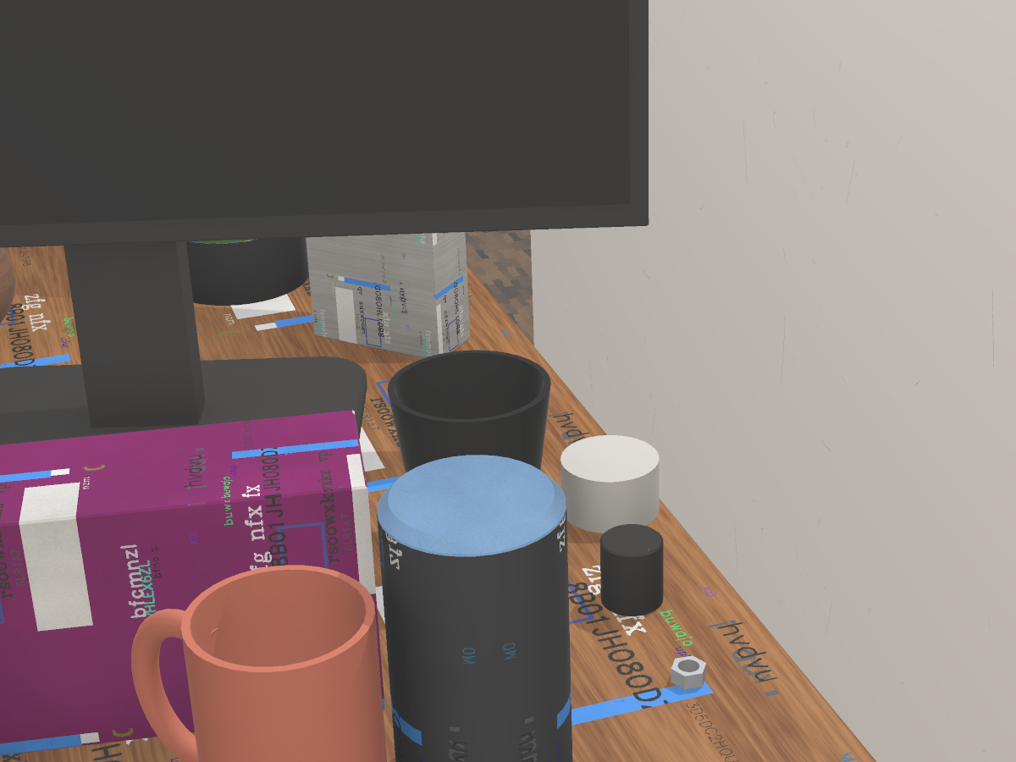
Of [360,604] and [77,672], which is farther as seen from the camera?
[77,672]

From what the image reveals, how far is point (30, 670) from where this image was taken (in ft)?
2.29

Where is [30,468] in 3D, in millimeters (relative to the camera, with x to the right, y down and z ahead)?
(-184, 34, 707)

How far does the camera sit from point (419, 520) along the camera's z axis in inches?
24.48

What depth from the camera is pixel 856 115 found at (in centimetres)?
102.8

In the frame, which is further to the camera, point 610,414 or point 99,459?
point 610,414

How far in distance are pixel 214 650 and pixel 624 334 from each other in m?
0.86

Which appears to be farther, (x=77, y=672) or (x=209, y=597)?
(x=77, y=672)

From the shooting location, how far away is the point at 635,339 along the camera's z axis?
144.2cm

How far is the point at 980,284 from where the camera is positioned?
0.93 metres

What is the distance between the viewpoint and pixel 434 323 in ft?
3.31

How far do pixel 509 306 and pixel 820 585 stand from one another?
2.19 meters

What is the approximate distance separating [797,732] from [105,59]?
1.421 feet

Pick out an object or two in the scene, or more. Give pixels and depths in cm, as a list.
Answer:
- can [477,612]: 61.9 cm
- cap [610,483]: 83.4 cm

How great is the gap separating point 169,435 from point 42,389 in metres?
0.28

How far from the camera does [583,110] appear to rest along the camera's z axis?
856 millimetres

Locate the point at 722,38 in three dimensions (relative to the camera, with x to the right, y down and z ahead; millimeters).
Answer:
(139, -221, 1186)

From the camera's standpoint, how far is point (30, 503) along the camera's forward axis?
682mm
